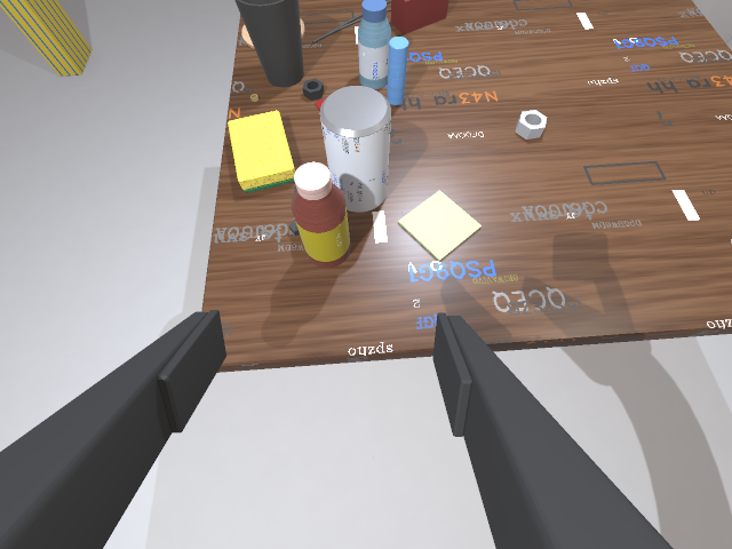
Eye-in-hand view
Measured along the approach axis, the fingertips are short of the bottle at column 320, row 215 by 22.6 cm.
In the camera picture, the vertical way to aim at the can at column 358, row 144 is up.
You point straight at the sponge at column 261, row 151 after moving 11.8 cm left and 1.7 cm up.
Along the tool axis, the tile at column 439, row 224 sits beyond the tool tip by 31.9 cm.
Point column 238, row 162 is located 39.2 cm from the end effector's fingertips.
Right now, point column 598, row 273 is 38.8 cm from the gripper tips.
